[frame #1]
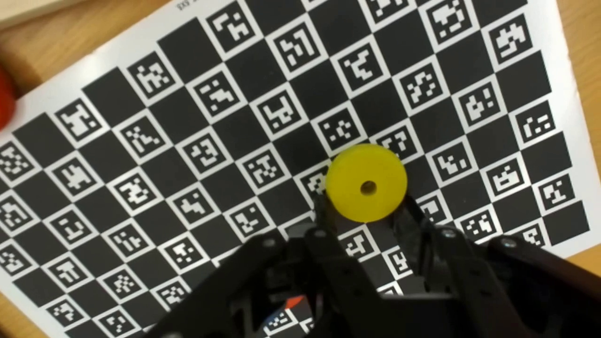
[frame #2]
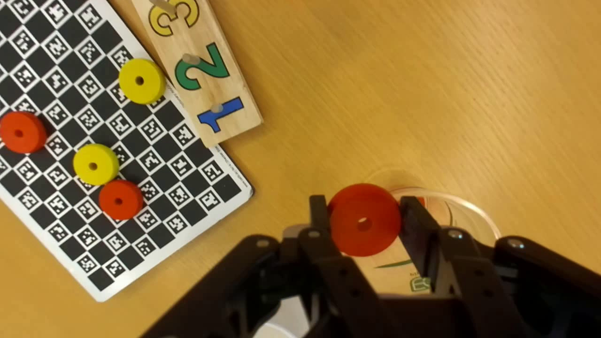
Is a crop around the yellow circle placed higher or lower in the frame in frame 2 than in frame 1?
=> Higher
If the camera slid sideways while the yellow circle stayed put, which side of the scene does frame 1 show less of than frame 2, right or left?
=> Right
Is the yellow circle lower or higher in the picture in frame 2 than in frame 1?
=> Higher
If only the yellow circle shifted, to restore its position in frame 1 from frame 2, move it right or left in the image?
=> Right
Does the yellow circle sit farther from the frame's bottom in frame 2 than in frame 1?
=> Yes
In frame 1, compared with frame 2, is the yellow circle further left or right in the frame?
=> Right
